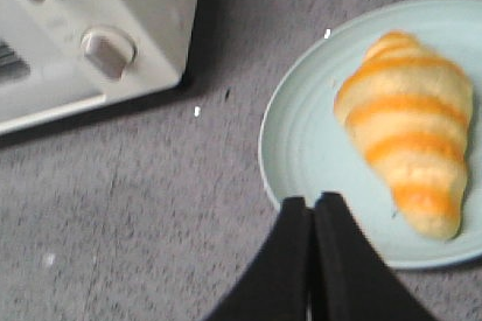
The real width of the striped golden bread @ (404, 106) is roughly 7 cm.
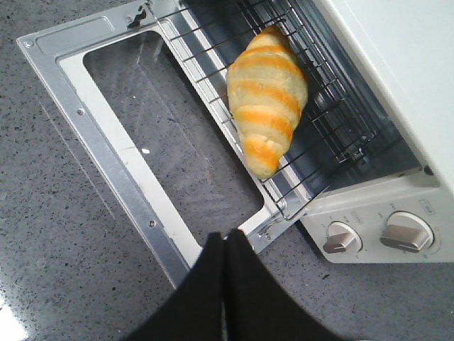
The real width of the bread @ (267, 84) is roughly 7 cm.
